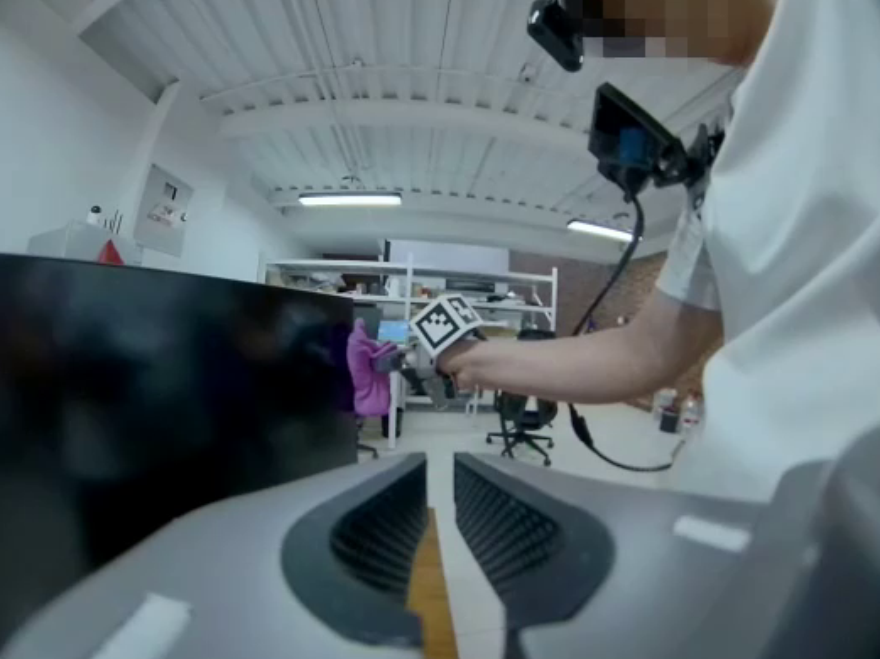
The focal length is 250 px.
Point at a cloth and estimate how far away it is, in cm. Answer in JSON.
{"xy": [362, 352], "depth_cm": 41.5}
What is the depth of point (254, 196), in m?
2.401
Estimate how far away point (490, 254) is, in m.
4.424
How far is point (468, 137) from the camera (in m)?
1.855
